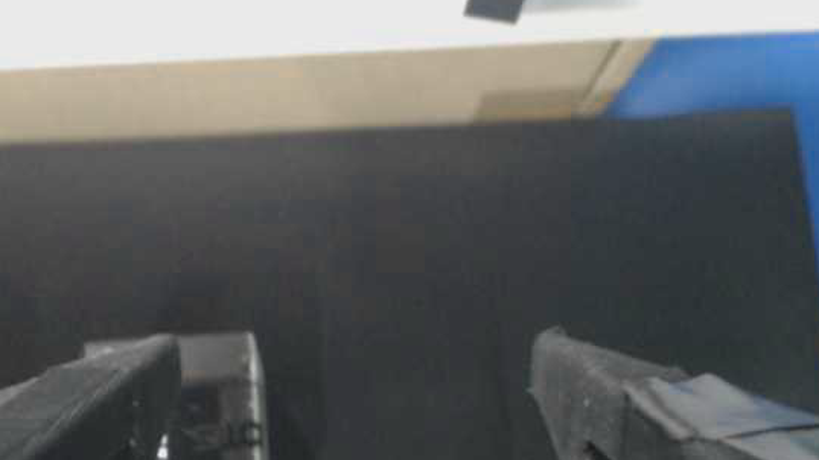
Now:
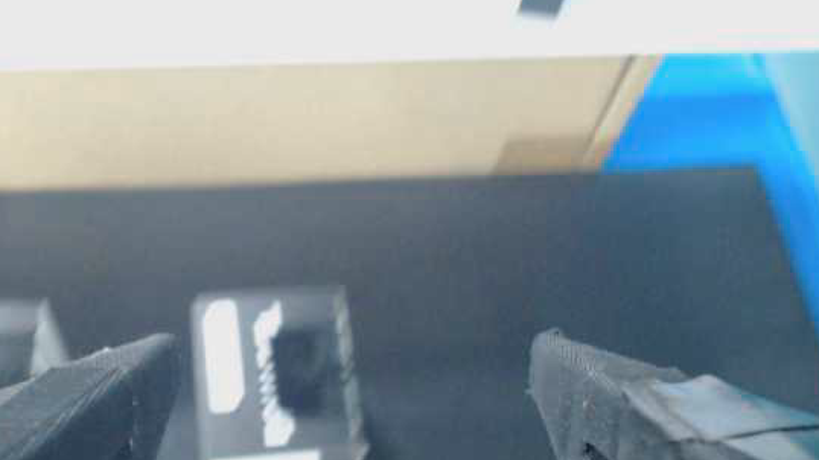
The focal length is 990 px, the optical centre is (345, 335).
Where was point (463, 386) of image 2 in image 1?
[412, 395]
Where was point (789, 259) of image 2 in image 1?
[814, 236]
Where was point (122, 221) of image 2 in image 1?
[39, 185]
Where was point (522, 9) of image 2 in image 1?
[471, 8]
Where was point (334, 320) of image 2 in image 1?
[247, 365]
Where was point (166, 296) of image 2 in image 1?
[87, 281]
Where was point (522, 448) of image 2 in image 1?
out of view
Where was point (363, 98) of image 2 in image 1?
[301, 61]
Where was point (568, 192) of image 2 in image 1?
[560, 146]
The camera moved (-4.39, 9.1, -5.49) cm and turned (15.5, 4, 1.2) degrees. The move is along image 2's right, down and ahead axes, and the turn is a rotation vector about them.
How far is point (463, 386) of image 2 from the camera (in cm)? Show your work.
Match in image 1: (412, 395)
Lens distortion: small
With the camera's turn undone = (412, 395) rotated by (-15.5, -4, -1.2) degrees = (348, 674)
Shift in y = 674 - 386 = 288 px
Pixels from centre = 674 - 335 = 339 px
Depth = (focal length * move down - pixels from centre * move ahead) / shift = (990 * 9.1 - 339 * (-5.49)) / 288 = (9009 - (-1861.11)) / 288 = 10870.11 / 288 = 37.7 cm
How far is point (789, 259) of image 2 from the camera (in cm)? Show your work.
Match in image 1: (814, 236)
Lens distortion: small
With the camera's turn undone = (814, 236) rotated by (-15.5, -4, -1.2) degrees = (736, 496)
Shift in y = 496 - 259 = 237 px
Pixels from centre = 496 - 335 = 161 px
Depth = (focal length * move down - pixels from centre * move ahead) / shift = (990 * 9.1 - 161 * (-5.49)) / 237 = (9009 - (-883.89)) / 237 = 9892.89 / 237 = 41.7 cm
